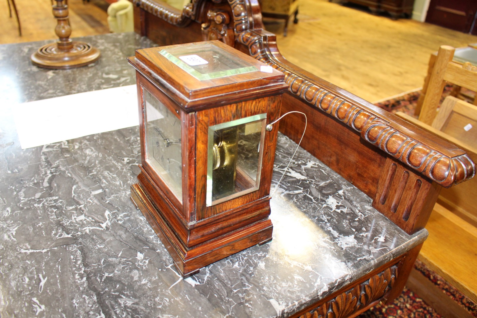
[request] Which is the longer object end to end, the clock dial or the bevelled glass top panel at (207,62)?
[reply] The clock dial
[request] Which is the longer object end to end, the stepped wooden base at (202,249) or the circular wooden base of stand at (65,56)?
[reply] The stepped wooden base
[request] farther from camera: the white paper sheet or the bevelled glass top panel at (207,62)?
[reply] The white paper sheet
